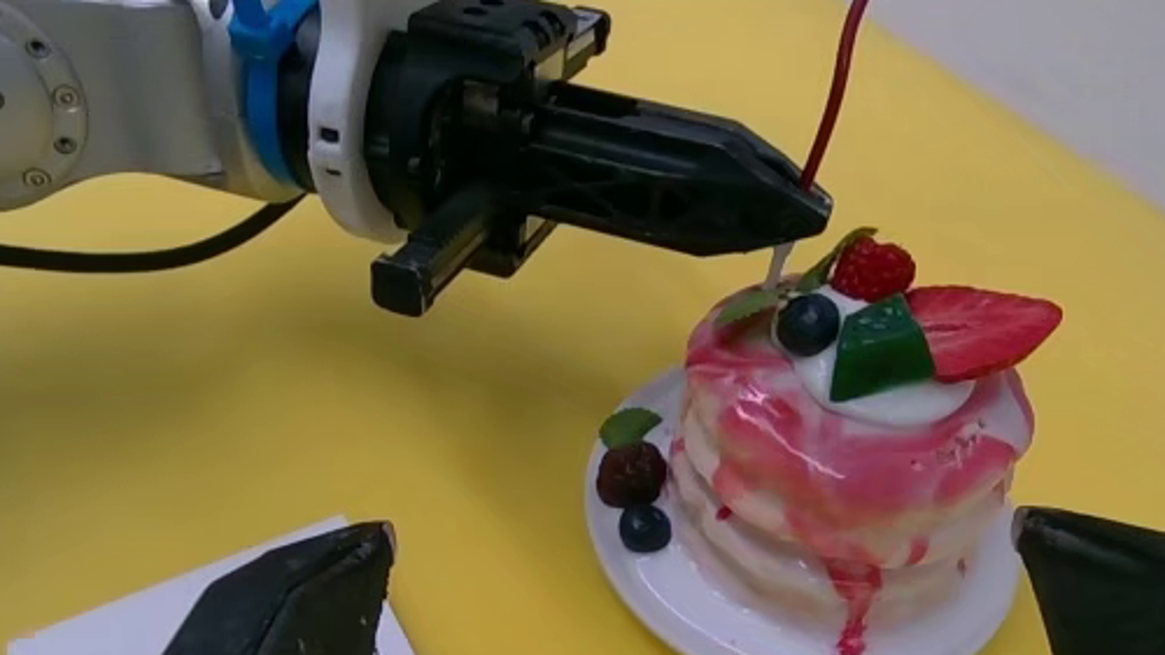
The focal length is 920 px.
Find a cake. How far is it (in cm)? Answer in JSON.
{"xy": [856, 427], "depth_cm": 19.9}
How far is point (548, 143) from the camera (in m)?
0.216
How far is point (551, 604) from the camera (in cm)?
24.5
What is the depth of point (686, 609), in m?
0.234
